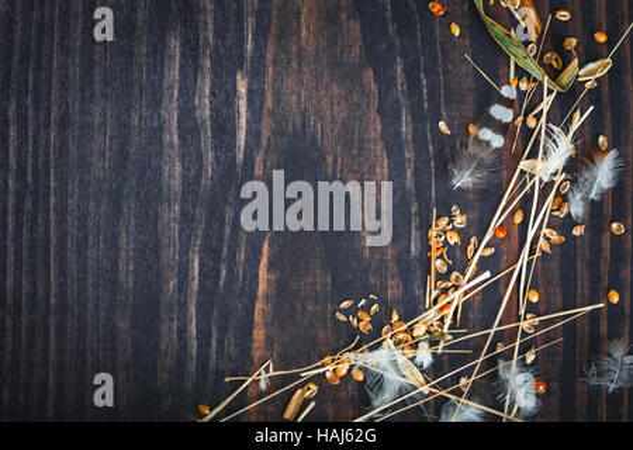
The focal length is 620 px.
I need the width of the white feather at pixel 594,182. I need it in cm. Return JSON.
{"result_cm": 1.0}
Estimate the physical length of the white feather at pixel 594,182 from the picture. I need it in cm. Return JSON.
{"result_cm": 2.4}
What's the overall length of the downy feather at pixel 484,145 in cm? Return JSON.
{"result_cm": 3.5}
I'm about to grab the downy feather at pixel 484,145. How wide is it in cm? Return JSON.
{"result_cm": 1.1}
